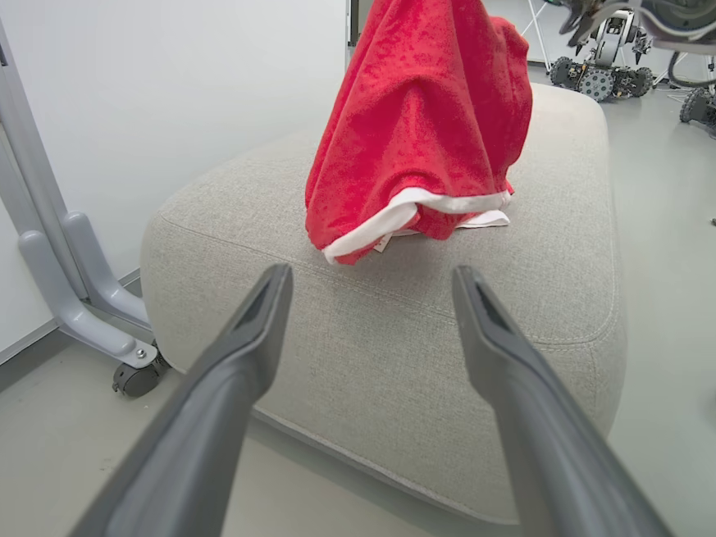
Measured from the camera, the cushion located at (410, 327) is 36 centimetres away.
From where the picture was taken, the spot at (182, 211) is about 47 centimetres away.
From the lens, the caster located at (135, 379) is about 63 centimetres away.
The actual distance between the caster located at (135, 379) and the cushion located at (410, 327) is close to 50 centimetres.
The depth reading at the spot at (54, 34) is 55 centimetres.
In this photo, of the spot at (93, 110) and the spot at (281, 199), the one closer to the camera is the spot at (281, 199).
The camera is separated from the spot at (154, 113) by 73 centimetres.
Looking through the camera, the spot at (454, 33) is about 24 centimetres away.
